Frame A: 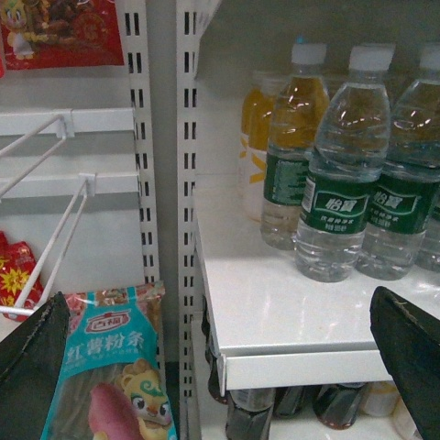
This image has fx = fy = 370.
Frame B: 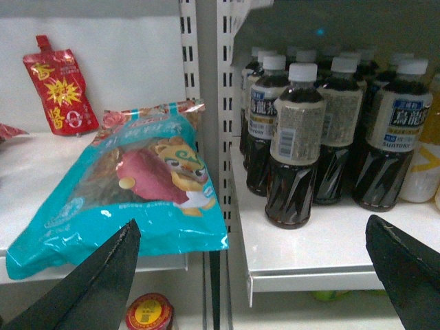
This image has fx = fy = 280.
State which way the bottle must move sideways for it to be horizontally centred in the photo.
left
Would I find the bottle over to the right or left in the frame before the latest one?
right
